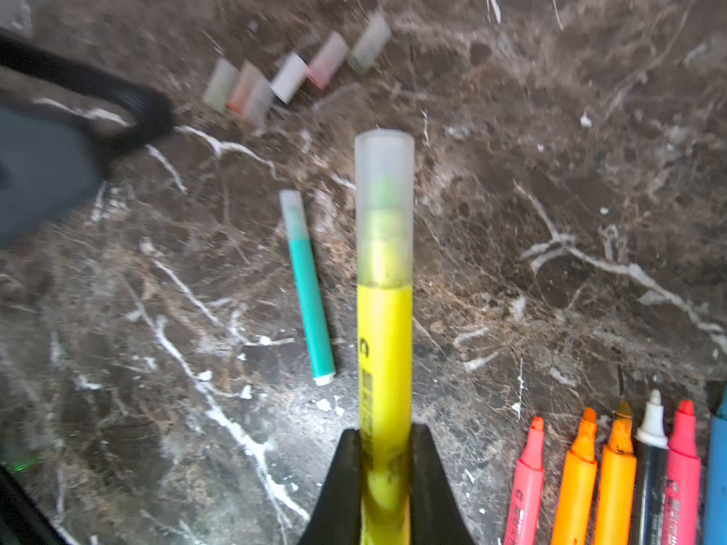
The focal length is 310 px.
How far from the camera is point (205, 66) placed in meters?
0.282

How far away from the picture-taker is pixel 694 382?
161 mm

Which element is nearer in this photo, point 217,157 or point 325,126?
point 325,126

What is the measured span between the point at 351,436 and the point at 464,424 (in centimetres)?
13.5

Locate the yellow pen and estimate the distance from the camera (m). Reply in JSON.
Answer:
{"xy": [383, 340], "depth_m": 0.078}

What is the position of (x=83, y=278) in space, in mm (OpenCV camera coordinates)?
(-254, 5, 299)

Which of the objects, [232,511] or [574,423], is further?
[232,511]

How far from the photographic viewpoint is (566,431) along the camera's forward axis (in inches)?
6.98

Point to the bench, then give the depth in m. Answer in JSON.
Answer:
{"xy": [612, 235], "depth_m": 0.179}

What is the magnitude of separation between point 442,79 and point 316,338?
19.6 centimetres

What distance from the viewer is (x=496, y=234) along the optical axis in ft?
0.651

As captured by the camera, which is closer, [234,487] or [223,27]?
[234,487]

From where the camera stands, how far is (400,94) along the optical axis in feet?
0.746

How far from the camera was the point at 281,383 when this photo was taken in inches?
9.20

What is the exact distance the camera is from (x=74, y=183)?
72mm

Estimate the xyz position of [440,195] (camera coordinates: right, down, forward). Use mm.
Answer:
(55, -50, 212)

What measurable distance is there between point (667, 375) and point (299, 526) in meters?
0.254

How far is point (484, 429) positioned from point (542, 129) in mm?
188

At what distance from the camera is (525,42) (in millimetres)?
204
